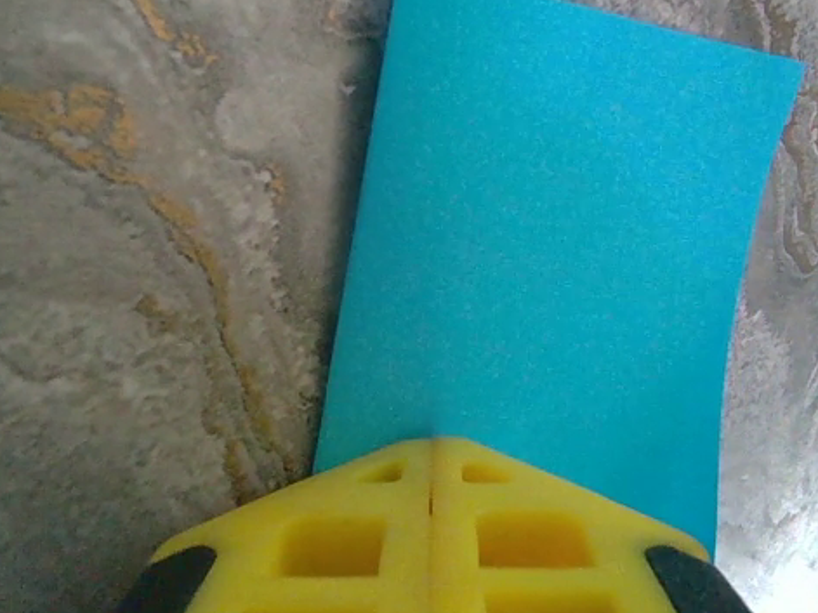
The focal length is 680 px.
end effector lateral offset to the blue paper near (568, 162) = 0.017 m to the right.
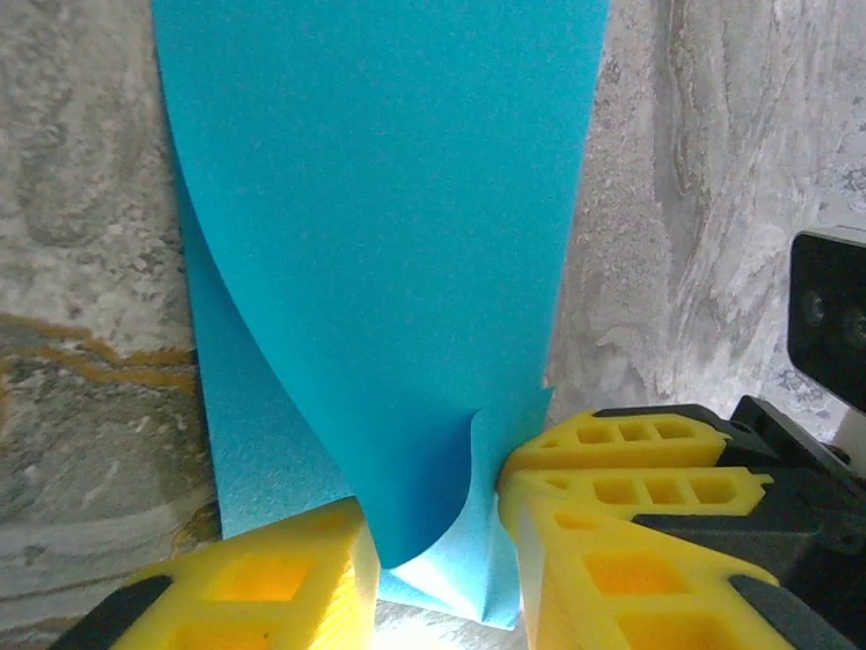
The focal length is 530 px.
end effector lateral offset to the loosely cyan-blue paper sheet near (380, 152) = 0.011 m to the left.
